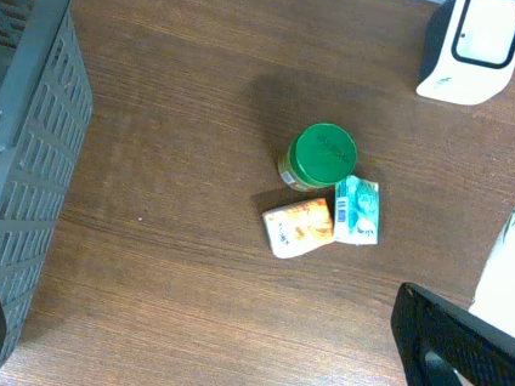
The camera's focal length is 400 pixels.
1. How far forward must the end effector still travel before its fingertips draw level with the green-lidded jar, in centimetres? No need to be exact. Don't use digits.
Thirty-one centimetres.
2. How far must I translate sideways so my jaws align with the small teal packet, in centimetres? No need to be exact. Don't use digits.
Right: eighteen centimetres.
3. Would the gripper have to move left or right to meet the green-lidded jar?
Right.
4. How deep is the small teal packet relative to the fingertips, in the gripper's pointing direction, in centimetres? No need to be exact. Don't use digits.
Thirty-one centimetres.
